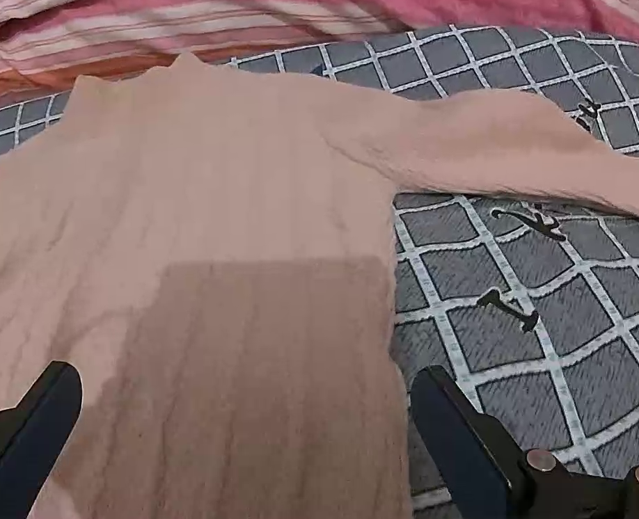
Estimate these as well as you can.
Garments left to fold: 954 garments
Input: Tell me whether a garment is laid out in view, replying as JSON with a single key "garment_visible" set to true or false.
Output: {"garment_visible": true}
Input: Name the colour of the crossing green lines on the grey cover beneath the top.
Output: They're white, not green.
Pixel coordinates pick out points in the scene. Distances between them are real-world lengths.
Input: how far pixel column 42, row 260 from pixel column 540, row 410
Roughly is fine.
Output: 11 in
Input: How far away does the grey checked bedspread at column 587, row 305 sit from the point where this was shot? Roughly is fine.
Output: 7 in
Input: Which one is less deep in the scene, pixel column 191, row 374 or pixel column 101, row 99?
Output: pixel column 191, row 374
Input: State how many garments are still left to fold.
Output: There are 954 garments left to fold.
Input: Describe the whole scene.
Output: A pale pink long-sleeved top is spread out on a grey cover patterned with white crossing lines and some dark motifs. Striped pink fabric lies along the top of the view, and two dark gripper fingers reach in from the lower left and lower right.
